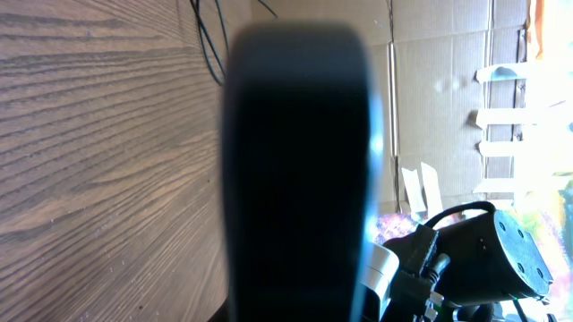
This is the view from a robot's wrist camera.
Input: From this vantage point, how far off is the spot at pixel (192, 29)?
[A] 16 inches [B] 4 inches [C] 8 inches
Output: A
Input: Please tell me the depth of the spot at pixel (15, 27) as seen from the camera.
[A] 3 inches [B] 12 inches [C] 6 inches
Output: C
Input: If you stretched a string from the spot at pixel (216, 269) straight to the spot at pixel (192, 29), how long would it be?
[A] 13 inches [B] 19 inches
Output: A
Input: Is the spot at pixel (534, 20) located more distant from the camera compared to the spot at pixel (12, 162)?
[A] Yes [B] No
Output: A
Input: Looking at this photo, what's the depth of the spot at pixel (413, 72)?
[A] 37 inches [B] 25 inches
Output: A
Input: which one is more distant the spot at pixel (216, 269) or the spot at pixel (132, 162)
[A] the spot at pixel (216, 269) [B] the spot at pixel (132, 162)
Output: A
